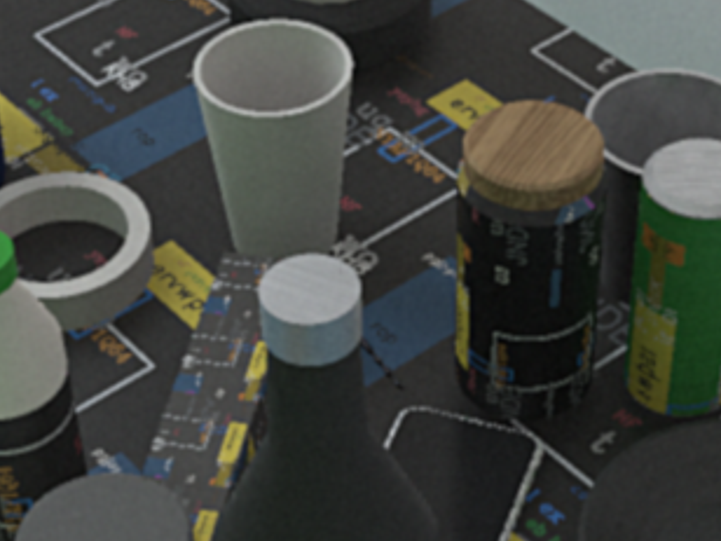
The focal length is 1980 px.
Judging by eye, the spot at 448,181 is 42.5 inches from the camera.
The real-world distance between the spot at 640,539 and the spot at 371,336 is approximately 7.3 inches.
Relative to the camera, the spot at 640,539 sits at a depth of 34.8 inches.
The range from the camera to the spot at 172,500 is 30.2 inches.
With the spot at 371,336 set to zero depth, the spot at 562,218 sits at -5.3 inches.
